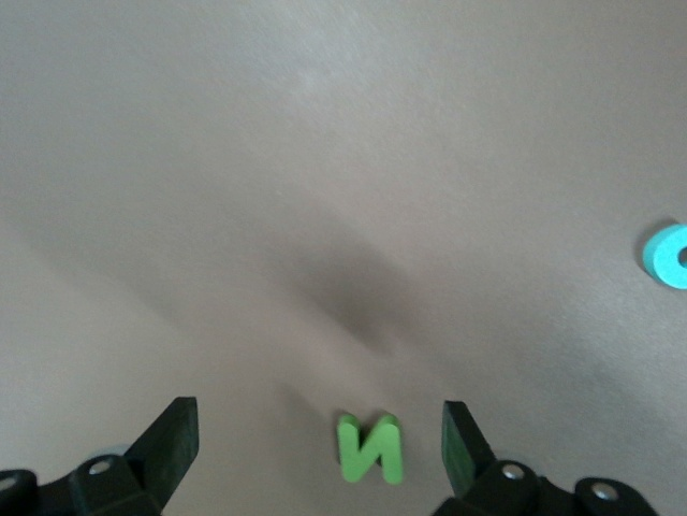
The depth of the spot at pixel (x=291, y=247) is 20 cm.
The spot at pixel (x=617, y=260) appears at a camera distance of 18 cm.
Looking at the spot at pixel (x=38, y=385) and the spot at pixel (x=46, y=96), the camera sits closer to the spot at pixel (x=46, y=96).
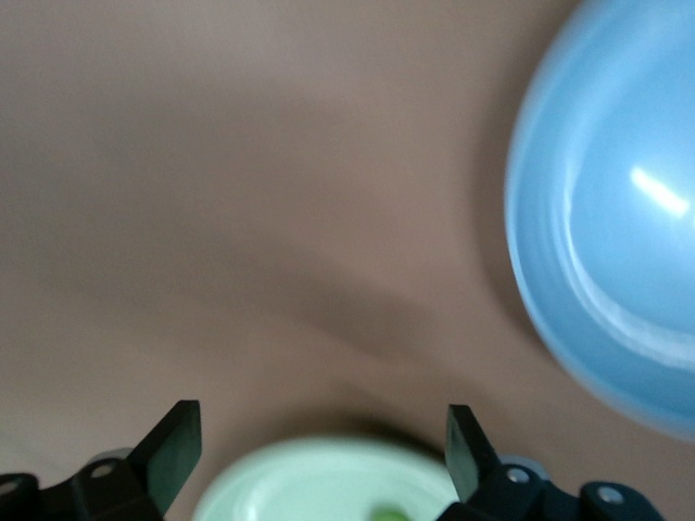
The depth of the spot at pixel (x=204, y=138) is 21 cm.
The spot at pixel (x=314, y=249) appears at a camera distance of 21 cm.
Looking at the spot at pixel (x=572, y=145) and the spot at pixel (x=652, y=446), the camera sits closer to the spot at pixel (x=572, y=145).
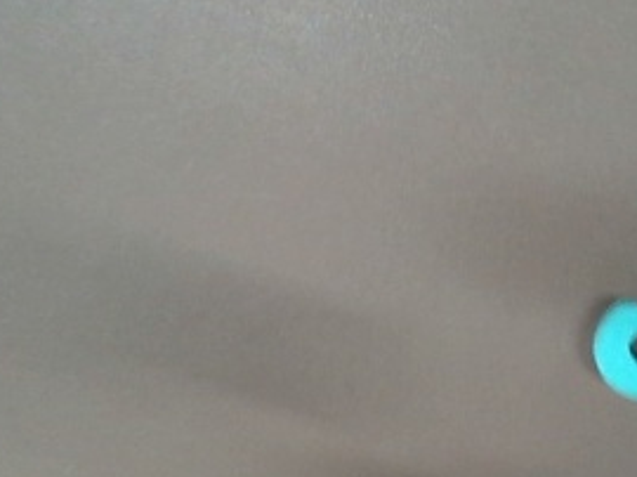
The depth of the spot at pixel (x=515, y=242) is 24 cm.
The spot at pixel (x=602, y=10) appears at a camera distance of 22 cm.
